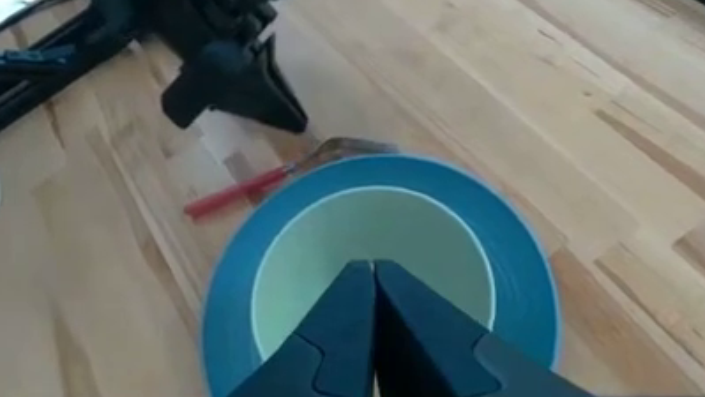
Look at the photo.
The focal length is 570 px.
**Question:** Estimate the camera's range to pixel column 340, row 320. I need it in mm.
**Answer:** 79

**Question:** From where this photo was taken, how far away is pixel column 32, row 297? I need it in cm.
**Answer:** 50.3

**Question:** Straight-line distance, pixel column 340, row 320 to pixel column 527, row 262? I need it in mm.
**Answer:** 342

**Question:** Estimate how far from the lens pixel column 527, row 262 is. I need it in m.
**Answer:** 0.398

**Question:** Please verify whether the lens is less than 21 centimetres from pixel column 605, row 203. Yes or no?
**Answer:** No.

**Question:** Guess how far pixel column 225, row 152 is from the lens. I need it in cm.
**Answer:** 53.4

